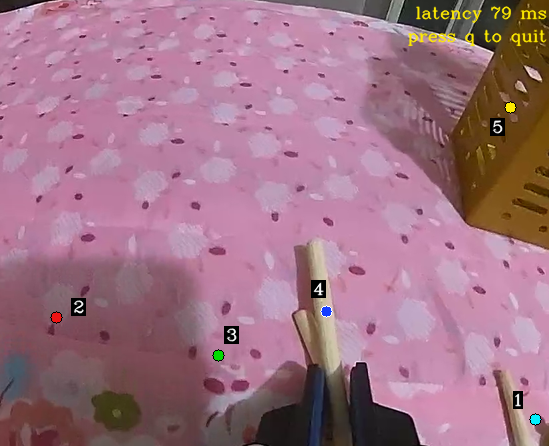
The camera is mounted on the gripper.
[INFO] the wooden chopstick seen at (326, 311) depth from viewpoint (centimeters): 13.8
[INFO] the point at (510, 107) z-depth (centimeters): 15.4
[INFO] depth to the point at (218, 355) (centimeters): 12.9
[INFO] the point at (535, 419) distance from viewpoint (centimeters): 12.0
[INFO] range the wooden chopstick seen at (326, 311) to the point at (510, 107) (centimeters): 11.9
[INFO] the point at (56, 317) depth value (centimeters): 13.0
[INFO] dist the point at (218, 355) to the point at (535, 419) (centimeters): 12.1
